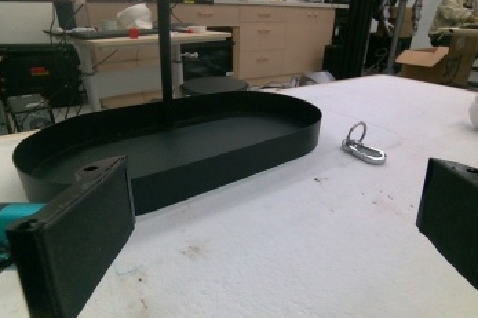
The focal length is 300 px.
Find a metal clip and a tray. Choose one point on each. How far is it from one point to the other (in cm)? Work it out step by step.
Metal clip: at (373, 156), depth ≈ 29.0 cm
Tray: at (197, 142), depth ≈ 32.1 cm
Gap across the image ≈ 17.7 cm
Depth gap = 32.1 - 29.0 = 3.1 cm
Distance = sqrt(gap across the image^2 + depth gap^2) = sqrt(17.7^2 + 3.1^2) = 18.0 cm
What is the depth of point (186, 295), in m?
0.150
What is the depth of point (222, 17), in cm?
265.0
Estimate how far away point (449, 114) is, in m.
0.430
